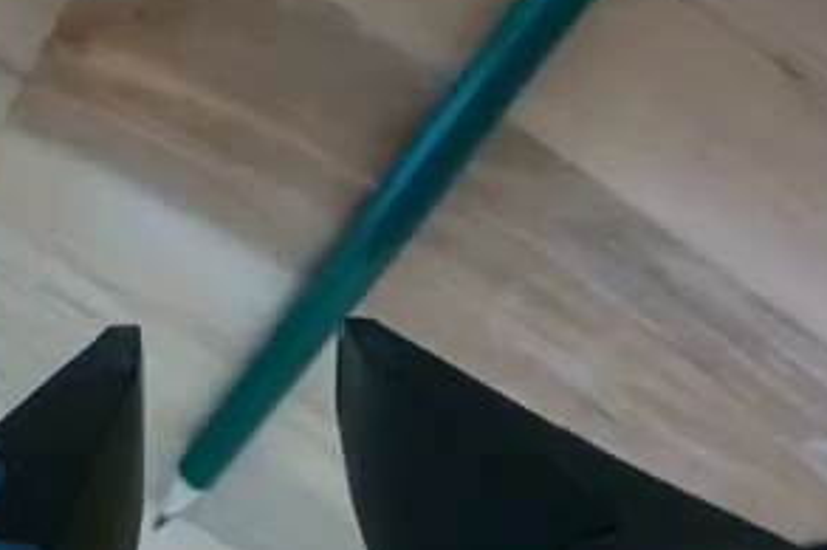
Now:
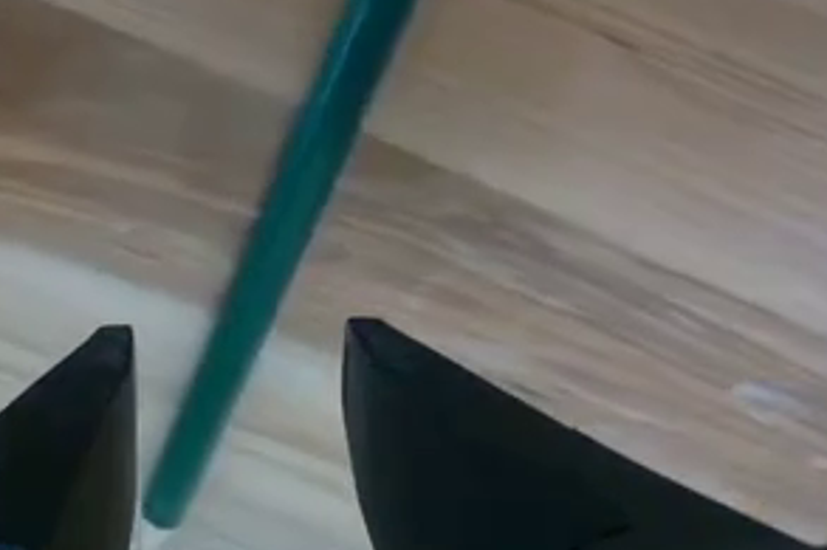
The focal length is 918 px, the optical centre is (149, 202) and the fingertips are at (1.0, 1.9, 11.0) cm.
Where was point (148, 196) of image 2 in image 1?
[267, 147]
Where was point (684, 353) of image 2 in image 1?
[768, 399]
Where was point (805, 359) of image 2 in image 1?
out of view
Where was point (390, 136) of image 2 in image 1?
[532, 128]
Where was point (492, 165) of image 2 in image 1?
[628, 174]
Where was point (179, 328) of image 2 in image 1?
[260, 290]
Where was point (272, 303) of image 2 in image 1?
[365, 280]
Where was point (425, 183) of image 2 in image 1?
[555, 181]
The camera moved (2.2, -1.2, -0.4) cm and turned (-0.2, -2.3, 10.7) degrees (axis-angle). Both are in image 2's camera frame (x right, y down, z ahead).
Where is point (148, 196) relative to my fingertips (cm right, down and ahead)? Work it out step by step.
In image 1: (267, 147)
Lens distortion: small
Without the rotation = (267, 147) rotated by (0.2, 2.3, -10.7) degrees = (292, 119)
Disparity in x = 292 - 148 = 144 px
Pixels from centre = 292 - 149 = 143 px
Depth = (focal length * move right - pixels from centre * move ahead) / disparity = (918 * 2.2 - 143 * (-0.4)) / 144 = (2019.6 - (-57.2)) / 144 = 2076.8 / 144 = 14.4 cm
Right of the camera = (x - centre x) * depth / focal length = (148 - 149) * 14.4 / 918 = 0.0 cm
Down from the camera = (y - centre y) * depth / focal length = (196 - 202) * 14.4 / 918 = -0.1 cm
Offset = (right, down, depth) - fingertips = (0.0, -0.1, 14.4) - (1.0, 1.9, 11.0) = (-1.0, -2.0, 3.4) cm
Between the fingers? no
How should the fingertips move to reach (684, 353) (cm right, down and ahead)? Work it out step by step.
In image 1: (768, 399)
Lens distortion: small
Without the rotation = (768, 399) rotated by (0.2, 2.3, -10.7) degrees = (849, 276)
Disparity in x = 849 - 684 = 165 px
Pixels from centre = 849 - 149 = 700 px
Depth = (focal length * move right - pixels from centre * move ahead) / disparity = (918 * 2.2 - 700 * (-0.4)) / 165 = (2019.6 - (-280)) / 165 = 2299.6 / 165 = 13.9 cm
Right of the camera = (x - centre x) * depth / focal length = (684 - 149) * 13.9 / 918 = 8.1 cm
Down from the camera = (y - centre y) * depth / focal length = (353 - 202) * 13.9 / 918 = 2.3 cm
Offset = (right, down, depth) - fingertips = (8.1, 2.3, 13.9) - (1.0, 1.9, 11.0) = (7.1, 0.4, 2.9) cm
Between the fingers? no
